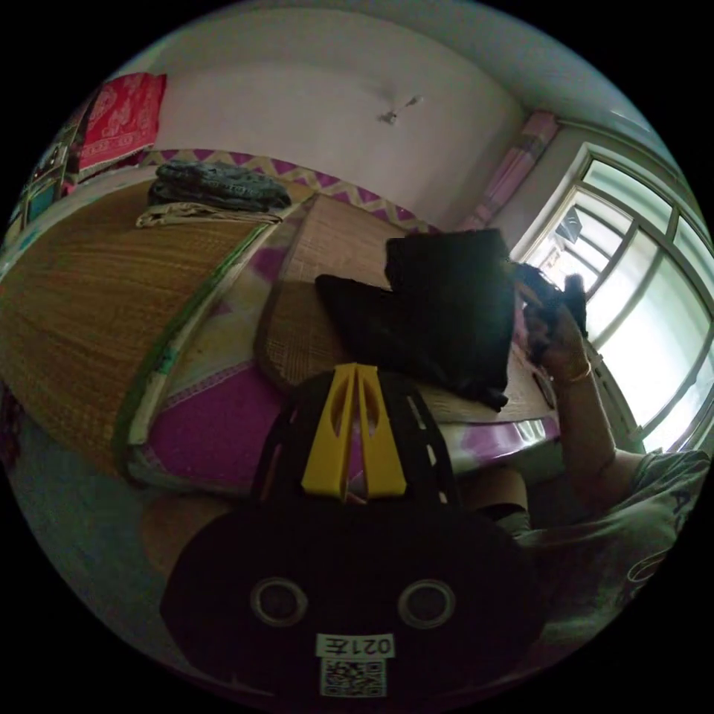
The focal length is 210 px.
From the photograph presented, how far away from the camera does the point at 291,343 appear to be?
0.263m

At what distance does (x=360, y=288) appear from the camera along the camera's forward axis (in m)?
0.380

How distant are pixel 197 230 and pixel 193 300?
0.842ft

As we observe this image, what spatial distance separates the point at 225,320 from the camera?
0.248 m

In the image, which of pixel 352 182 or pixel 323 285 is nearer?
pixel 323 285

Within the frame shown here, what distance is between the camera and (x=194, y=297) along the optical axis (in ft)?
0.732

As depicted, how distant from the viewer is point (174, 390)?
0.530 feet

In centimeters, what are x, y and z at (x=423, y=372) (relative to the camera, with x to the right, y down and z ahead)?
(9.7, 1.5, 32.3)

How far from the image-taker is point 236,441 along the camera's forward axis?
169mm

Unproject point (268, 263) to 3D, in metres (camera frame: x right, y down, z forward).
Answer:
(-0.191, -0.203, 0.378)

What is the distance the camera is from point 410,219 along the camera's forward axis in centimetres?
164.2

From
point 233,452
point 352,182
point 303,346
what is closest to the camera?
point 233,452

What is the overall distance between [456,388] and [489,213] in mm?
1896

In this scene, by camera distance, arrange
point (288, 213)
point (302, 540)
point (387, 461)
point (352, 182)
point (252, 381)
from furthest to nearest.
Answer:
point (352, 182), point (288, 213), point (252, 381), point (387, 461), point (302, 540)

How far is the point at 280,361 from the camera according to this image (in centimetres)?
23.6

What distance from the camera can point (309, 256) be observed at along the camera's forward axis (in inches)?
17.85

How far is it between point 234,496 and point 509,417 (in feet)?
1.728

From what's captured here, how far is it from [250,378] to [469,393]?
366 mm

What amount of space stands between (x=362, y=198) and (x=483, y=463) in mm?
1967

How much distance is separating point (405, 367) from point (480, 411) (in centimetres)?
19.7

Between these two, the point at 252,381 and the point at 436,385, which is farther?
the point at 436,385

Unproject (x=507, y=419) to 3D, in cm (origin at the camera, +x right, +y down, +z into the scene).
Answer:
(33.0, 12.8, 40.0)
